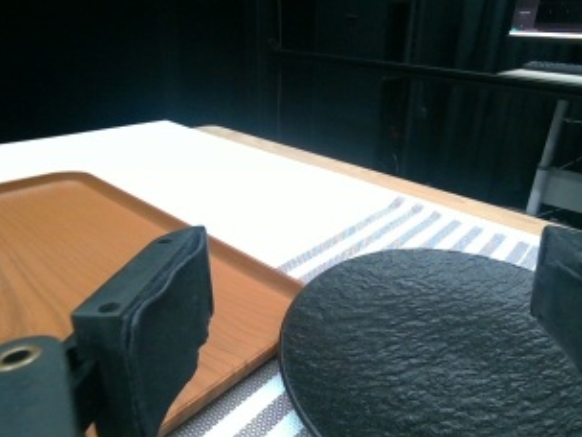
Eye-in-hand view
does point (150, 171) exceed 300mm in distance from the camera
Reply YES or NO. YES
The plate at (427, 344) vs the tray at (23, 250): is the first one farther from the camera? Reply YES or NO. NO
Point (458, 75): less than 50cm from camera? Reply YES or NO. NO
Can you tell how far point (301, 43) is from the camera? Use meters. Maybe 1.71m.
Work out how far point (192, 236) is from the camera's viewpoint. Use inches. Roughly 4in from the viewpoint.
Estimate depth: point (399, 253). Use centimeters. That's 31cm.
